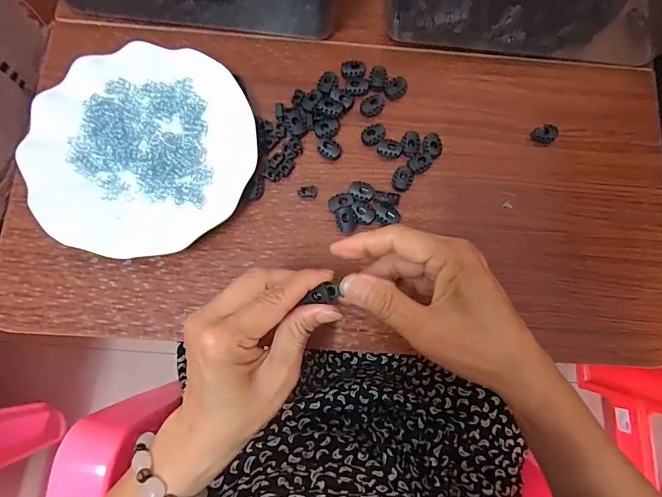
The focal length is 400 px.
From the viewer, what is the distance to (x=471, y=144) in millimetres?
367

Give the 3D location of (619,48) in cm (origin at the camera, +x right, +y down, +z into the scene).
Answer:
(27.5, -19.0, 36.5)

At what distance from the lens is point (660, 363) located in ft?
1.060

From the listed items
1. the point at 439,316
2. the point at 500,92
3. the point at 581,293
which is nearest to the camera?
the point at 439,316

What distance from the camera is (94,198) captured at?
347 millimetres

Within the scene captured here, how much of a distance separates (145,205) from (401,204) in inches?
8.64

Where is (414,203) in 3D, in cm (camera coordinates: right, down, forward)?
(7.6, -4.1, 35.7)

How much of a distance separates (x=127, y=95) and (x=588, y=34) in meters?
0.425

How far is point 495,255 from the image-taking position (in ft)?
1.147

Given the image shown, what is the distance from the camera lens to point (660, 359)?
12.71 inches

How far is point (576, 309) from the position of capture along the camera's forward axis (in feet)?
1.100

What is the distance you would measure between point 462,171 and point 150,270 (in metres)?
0.287

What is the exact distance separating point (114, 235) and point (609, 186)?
43.1cm

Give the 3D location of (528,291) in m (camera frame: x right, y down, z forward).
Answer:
(0.174, 0.038, 0.342)

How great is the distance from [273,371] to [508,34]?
0.350m

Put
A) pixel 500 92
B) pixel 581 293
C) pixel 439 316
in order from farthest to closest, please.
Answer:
1. pixel 500 92
2. pixel 581 293
3. pixel 439 316

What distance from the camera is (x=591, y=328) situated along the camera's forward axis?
1.082 feet

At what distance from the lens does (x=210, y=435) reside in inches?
9.66

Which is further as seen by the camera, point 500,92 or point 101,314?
point 500,92

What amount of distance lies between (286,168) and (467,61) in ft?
0.680

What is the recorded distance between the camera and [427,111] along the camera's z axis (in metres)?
0.374

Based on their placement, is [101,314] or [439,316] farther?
[101,314]

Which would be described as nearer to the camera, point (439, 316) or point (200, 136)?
point (439, 316)
